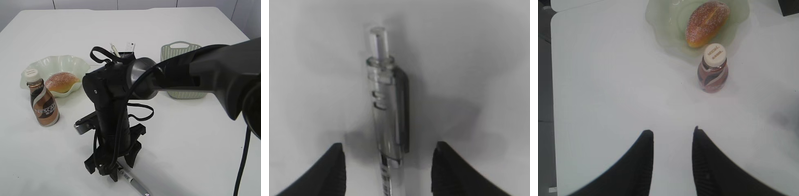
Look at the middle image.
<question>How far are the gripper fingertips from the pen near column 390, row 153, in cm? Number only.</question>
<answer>1.0</answer>
